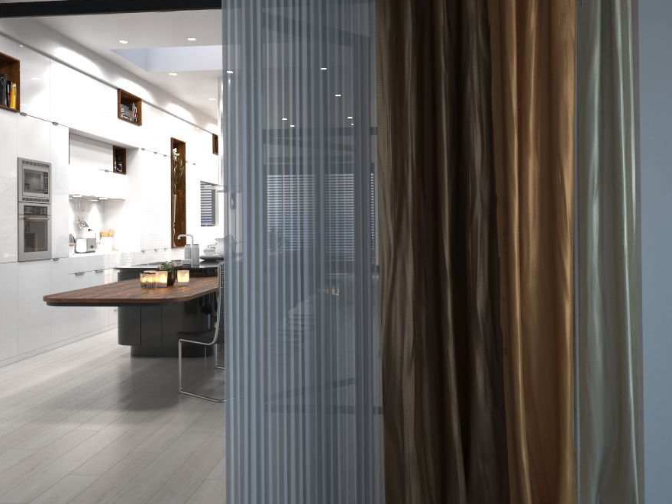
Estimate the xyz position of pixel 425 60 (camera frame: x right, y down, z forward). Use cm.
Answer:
(29, -61, 215)

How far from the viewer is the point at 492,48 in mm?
2158

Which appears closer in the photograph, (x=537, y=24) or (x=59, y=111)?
(x=537, y=24)

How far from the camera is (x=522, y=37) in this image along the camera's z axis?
2.13 meters

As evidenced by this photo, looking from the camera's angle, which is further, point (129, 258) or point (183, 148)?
point (183, 148)

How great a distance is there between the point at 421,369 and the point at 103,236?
26.3ft

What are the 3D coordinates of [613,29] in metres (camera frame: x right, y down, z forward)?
(0.87, -0.69, 2.08)

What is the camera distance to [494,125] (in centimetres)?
216

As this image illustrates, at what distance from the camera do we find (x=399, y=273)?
82.5 inches

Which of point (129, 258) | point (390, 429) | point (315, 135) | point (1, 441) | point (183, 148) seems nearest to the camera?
point (390, 429)

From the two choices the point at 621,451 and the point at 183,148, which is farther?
the point at 183,148

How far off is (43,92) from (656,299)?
21.2ft

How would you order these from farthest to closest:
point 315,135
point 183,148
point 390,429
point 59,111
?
point 183,148
point 59,111
point 315,135
point 390,429

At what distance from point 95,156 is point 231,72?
269 inches

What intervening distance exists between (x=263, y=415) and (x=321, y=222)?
2.22ft

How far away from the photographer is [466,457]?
216cm

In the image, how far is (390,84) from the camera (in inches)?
82.9

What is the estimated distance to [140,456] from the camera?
3.80m

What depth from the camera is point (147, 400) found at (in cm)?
501

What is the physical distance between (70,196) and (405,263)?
7.42m

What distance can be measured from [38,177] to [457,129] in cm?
593

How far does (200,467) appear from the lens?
3609 mm

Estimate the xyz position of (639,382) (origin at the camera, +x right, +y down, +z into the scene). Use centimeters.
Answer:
(100, 43, 225)
